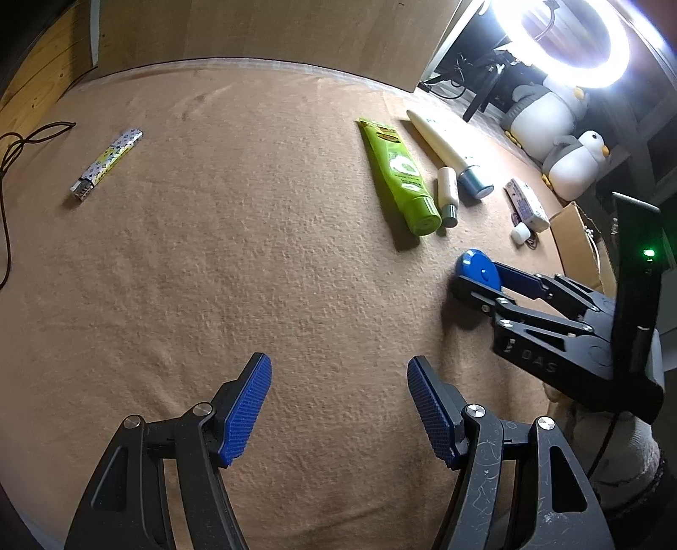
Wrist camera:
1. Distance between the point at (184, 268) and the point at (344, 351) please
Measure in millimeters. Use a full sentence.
Going straight from the point at (184, 268) to the point at (344, 351) covers 111 mm.
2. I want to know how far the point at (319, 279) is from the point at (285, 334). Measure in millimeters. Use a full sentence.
The point at (319, 279) and the point at (285, 334) are 41 mm apart.
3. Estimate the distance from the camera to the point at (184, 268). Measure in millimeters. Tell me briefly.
The point at (184, 268) is at a depth of 139 mm.
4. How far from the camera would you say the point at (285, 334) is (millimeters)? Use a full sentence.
The distance between the lens and the point at (285, 334) is 146 mm.
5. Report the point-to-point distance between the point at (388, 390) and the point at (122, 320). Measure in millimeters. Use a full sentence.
The segment joining the point at (388, 390) and the point at (122, 320) has a length of 171 mm.
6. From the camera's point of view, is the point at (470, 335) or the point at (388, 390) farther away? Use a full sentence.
For the point at (388, 390) versus the point at (470, 335), the deeper object is the point at (470, 335).
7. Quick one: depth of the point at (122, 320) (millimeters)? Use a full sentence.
The distance from the camera to the point at (122, 320) is 115 mm.
